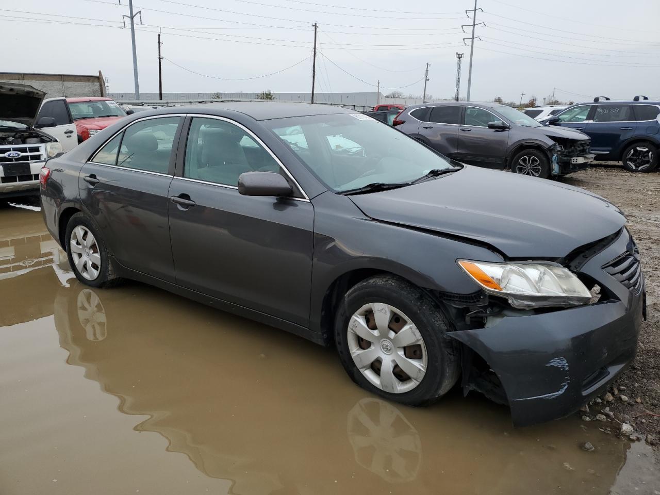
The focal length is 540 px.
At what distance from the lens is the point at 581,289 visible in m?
2.55

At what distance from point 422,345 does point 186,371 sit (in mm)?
1570

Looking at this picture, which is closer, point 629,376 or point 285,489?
point 285,489

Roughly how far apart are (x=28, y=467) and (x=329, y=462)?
1420 millimetres

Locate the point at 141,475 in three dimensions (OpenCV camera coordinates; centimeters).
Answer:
(-87, 105, 247)

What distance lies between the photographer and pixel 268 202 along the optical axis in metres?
3.30

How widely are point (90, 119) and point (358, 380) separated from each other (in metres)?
12.0

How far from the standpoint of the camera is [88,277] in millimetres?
4738

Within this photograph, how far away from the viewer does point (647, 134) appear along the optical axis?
12477mm

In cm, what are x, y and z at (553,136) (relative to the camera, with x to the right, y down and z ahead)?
(432, -214, 1039)

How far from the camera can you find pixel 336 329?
3090mm

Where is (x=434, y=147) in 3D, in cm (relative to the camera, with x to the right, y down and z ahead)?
(216, -208, 1114)

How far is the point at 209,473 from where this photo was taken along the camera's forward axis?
2.49m

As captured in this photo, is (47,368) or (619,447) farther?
(47,368)

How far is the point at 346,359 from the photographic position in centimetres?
311

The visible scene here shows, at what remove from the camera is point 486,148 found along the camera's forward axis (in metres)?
10.7

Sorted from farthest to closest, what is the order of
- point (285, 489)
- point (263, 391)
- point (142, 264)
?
point (142, 264) → point (263, 391) → point (285, 489)

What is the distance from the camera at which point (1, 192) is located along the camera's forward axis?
800 centimetres

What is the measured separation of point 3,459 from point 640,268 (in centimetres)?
344

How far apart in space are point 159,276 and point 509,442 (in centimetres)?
270

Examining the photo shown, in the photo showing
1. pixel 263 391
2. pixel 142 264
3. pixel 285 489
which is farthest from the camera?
pixel 142 264

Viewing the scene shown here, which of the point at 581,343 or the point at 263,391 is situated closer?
the point at 581,343

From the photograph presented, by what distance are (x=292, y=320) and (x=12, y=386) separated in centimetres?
174
